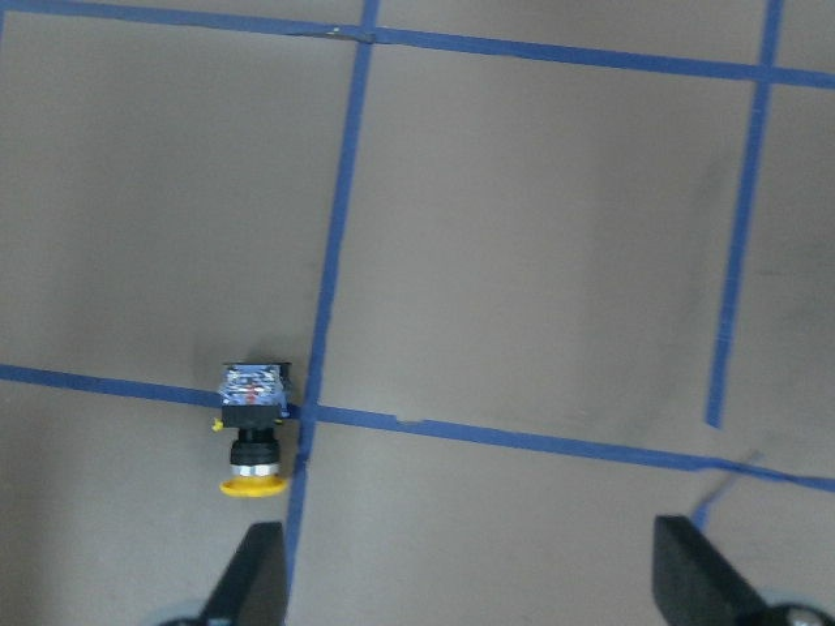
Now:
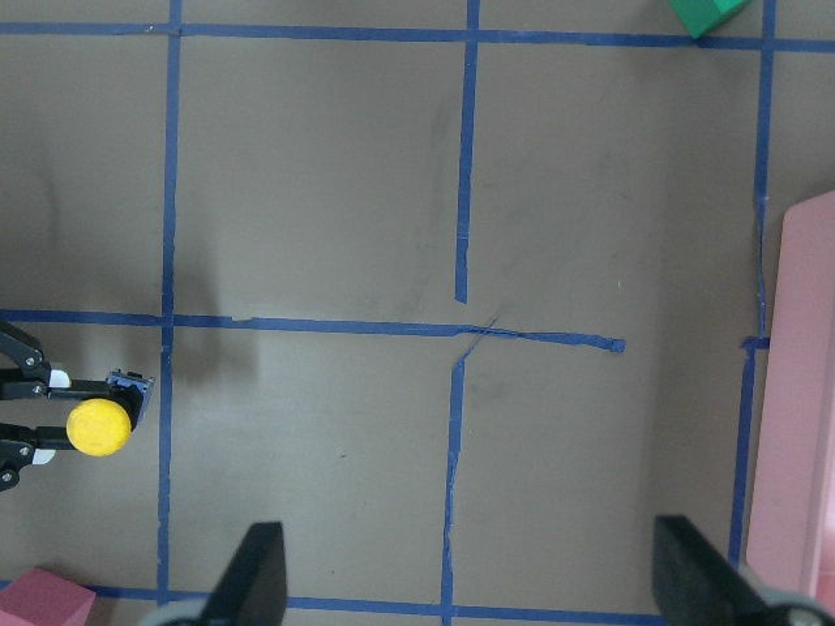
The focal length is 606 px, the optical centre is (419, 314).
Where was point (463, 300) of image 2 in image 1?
[715, 424]
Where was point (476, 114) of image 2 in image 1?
[758, 177]
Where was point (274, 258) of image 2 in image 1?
[463, 343]
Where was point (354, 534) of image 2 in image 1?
out of view
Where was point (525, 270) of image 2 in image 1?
[805, 393]
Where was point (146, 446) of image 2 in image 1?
hidden
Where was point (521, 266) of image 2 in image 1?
[800, 387]
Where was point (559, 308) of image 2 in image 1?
out of view
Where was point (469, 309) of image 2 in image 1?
[721, 437]
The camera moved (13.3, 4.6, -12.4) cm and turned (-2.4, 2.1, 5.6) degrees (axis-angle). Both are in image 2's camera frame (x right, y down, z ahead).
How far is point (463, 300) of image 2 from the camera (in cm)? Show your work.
In image 1: (715, 424)
Lens distortion: small
Corrected for the turn = (715, 424) rotated by (2.4, -2.1, -5.6) degrees = (694, 369)
Parallax in x = 694 - 463 = 231 px
Pixels from centre = 694 - 419 = 275 px
Depth = (focal length · move right - pixels from centre · move ahead) / parallax = (606 · 13.3 - 275 · (-12.4)) / 231 = (8059.8 - (-3410)) / 231 = 11469.8 / 231 = 49.7 cm
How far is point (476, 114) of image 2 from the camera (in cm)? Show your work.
In image 1: (758, 177)
Lens distortion: small
Corrected for the turn = (758, 177) rotated by (2.4, -2.1, -5.6) degrees = (717, 122)
Parallax in x = 717 - 476 = 241 px
Pixels from centre = 717 - 419 = 298 px
Depth = (focal length · move right - pixels from centre · move ahead) / parallax = (606 · 13.3 - 298 · (-12.4)) / 241 = (8059.8 - (-3695.2)) / 241 = 11755 / 241 = 48.8 cm
